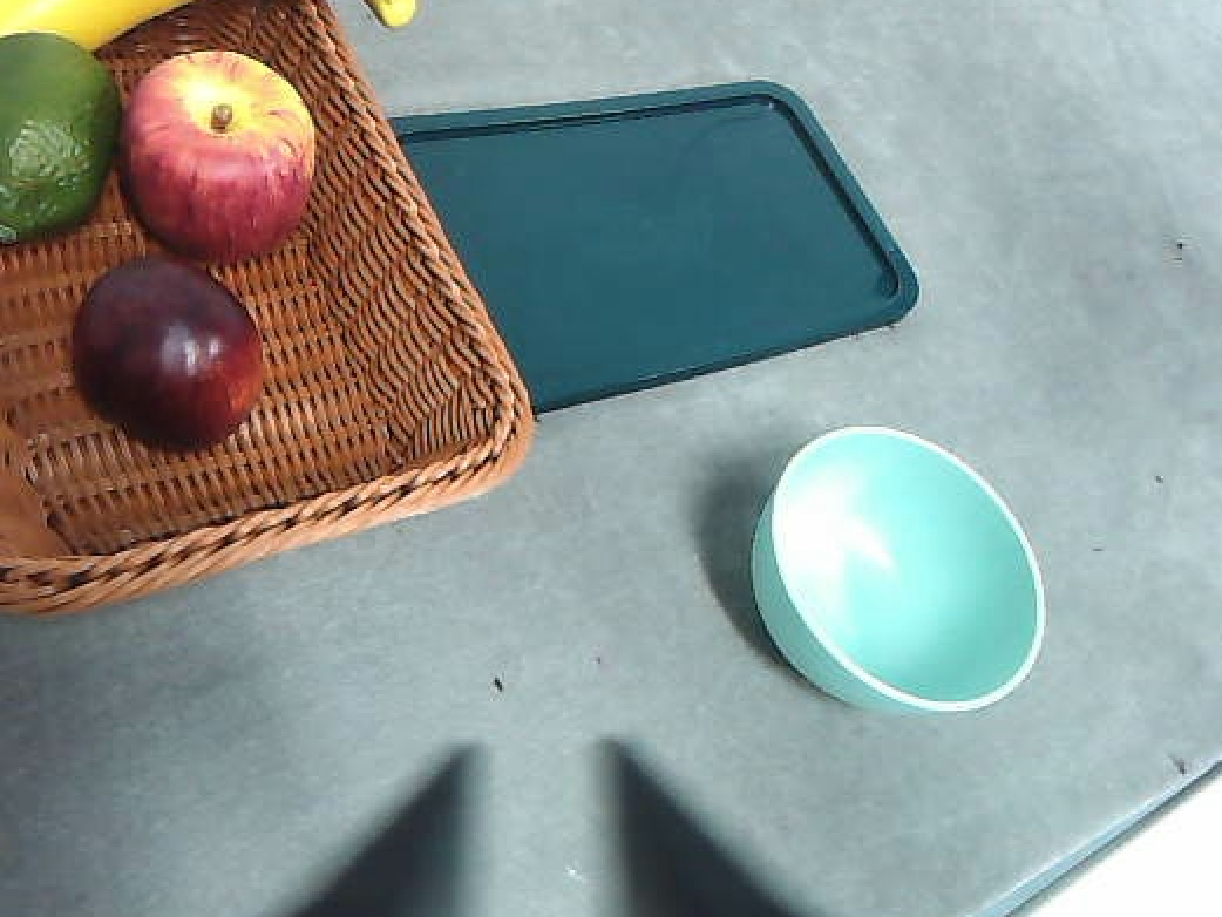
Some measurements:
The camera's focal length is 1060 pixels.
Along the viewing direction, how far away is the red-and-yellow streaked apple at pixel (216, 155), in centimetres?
about 38 centimetres
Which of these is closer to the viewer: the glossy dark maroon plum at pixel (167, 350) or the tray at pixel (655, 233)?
the glossy dark maroon plum
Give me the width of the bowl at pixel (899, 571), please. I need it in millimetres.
about 119 millimetres
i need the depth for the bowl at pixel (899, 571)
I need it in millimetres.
about 486 millimetres
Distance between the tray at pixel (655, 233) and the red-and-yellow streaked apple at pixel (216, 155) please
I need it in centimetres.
about 23 centimetres
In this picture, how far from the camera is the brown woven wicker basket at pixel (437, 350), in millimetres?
about 402 millimetres
